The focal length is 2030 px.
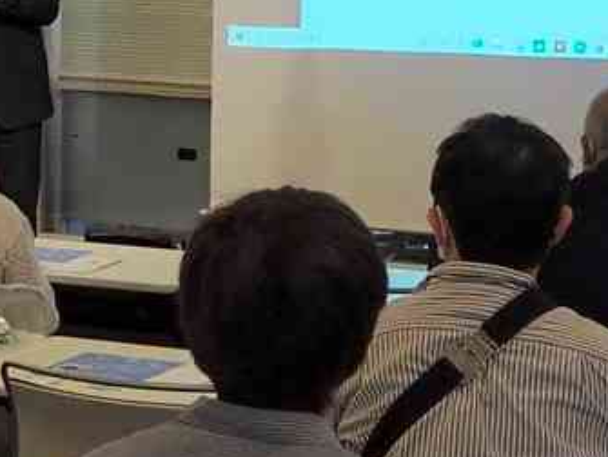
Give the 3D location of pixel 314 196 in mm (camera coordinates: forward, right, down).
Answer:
(2094, 11, -33)

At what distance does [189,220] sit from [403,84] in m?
1.84

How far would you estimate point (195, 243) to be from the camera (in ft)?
6.69

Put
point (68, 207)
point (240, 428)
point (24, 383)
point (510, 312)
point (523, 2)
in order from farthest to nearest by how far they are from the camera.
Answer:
point (68, 207) → point (523, 2) → point (24, 383) → point (510, 312) → point (240, 428)

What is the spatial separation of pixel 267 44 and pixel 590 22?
1227 mm

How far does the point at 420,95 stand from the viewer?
24.2 feet

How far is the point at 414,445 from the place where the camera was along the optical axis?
278 centimetres

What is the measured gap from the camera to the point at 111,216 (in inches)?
358

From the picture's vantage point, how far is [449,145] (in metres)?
2.94

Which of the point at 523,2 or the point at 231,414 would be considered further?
the point at 523,2

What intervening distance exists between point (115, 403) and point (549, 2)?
164 inches

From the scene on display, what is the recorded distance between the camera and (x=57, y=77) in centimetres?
909

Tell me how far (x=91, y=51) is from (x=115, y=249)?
148 inches

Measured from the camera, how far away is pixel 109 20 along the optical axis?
8993mm

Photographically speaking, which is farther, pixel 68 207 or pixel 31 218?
pixel 68 207

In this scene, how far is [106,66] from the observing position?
9.03 metres

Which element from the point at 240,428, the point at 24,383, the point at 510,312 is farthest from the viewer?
the point at 24,383

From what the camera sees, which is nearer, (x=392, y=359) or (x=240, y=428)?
(x=240, y=428)

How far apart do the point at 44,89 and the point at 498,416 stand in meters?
4.77

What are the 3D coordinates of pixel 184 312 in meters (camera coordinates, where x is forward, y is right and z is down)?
(2.03, -0.12, 0.08)

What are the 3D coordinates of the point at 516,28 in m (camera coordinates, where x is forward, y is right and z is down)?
(7.17, 0.74, -0.70)

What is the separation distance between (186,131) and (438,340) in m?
6.22

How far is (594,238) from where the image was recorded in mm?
4056
